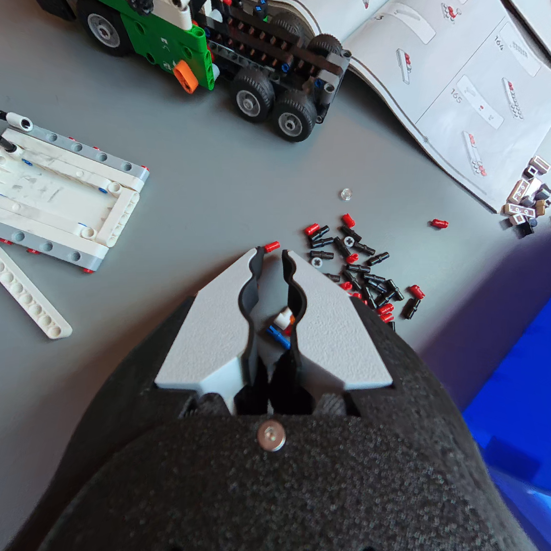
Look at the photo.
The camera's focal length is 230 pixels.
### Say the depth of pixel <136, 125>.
About 16.2 cm from the camera.

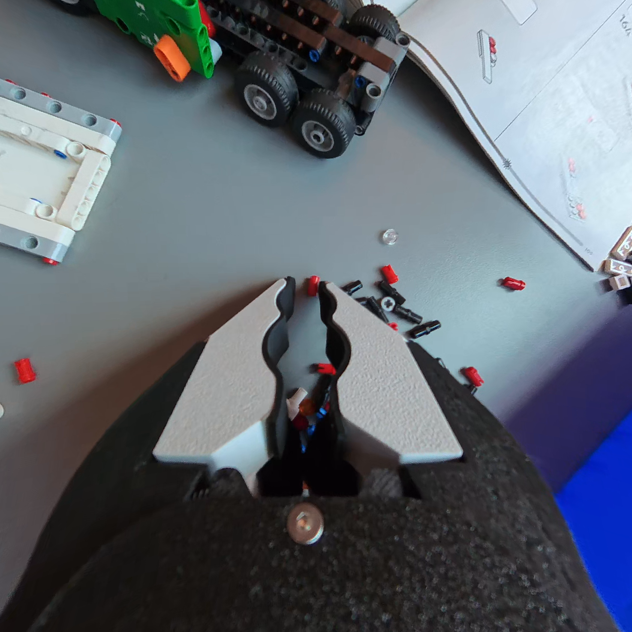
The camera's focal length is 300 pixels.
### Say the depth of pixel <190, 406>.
About 7.4 cm from the camera.

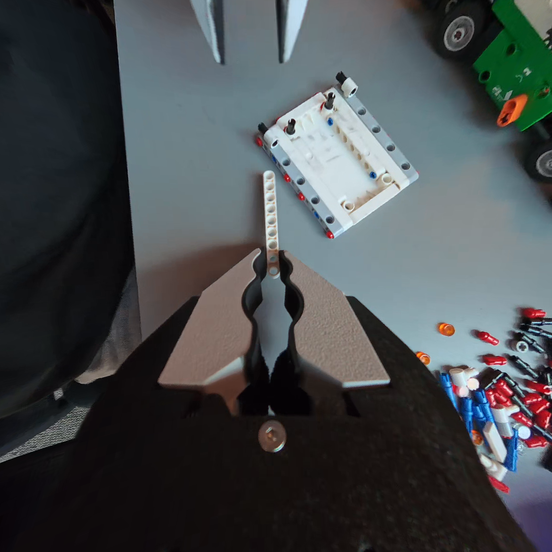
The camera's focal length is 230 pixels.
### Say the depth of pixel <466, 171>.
About 16.3 cm from the camera.

